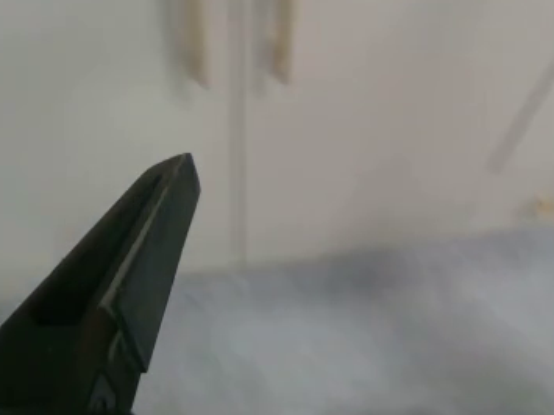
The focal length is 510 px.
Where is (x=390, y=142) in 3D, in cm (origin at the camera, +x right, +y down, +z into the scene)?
(15.7, -8.9, 67.8)

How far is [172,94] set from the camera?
1.779 ft

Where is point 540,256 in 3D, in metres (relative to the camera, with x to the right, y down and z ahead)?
(0.593, 0.112, 1.070)

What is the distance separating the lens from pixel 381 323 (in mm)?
961

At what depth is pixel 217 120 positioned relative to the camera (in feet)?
1.92

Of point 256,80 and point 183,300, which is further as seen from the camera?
point 183,300

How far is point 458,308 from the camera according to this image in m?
0.98

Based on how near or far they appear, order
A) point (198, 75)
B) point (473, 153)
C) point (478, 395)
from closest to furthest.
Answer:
1. point (198, 75)
2. point (473, 153)
3. point (478, 395)

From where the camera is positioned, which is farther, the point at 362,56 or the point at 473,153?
the point at 473,153

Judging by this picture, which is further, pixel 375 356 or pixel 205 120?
pixel 375 356

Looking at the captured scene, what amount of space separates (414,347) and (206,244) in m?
0.44

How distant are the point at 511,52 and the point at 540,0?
71 mm

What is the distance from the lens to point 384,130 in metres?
0.65

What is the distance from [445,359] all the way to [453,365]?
0.058 feet

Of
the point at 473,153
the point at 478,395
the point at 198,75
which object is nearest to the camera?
the point at 198,75

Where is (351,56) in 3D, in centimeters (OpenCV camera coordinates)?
(8.2, -16.4, 54.0)

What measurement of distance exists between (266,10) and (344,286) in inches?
25.56

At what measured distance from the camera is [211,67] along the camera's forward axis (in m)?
0.52

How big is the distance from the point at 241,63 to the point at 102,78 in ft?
0.44

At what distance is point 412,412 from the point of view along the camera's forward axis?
2.830ft

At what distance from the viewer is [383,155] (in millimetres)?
699

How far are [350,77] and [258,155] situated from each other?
0.16 meters

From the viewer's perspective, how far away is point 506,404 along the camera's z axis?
0.87 m
